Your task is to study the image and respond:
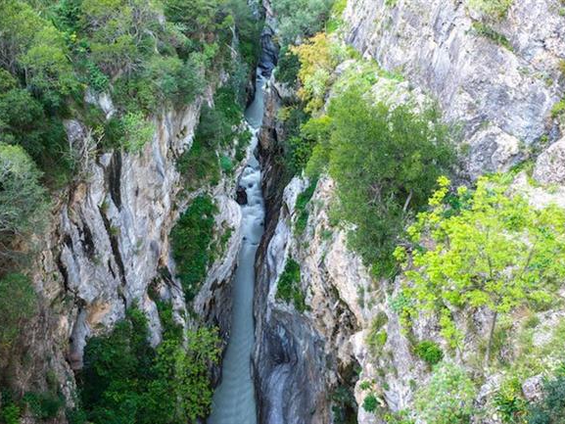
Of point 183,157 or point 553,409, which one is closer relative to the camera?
point 553,409

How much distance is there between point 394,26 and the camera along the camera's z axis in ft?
85.8

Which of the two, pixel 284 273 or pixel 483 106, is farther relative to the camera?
pixel 284 273

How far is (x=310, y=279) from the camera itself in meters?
24.9

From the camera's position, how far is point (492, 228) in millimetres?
11830

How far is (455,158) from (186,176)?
57.9 ft

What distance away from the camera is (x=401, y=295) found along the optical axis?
16698mm

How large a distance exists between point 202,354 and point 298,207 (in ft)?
35.0

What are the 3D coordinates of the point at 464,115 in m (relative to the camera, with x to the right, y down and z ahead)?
(7.79, -4.15, 19.34)

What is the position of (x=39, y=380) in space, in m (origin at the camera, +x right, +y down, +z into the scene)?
(-8.66, 6.01, 16.13)

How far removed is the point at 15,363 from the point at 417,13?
79.7ft

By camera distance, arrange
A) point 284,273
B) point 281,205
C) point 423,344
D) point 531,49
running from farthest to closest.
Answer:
point 281,205
point 284,273
point 531,49
point 423,344

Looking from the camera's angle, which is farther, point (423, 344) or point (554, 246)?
point (423, 344)

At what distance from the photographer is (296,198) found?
30171mm

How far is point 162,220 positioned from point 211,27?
750 inches

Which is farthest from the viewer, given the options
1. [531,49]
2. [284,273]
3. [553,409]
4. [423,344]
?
[284,273]

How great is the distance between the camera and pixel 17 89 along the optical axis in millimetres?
16057

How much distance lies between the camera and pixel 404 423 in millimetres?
13902

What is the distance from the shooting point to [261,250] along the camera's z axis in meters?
36.1

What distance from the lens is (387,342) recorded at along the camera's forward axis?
1729cm

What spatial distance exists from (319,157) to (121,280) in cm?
1183

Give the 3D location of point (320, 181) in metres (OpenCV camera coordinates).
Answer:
(2.23, -1.77, 26.37)

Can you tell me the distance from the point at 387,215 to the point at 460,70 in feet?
25.2
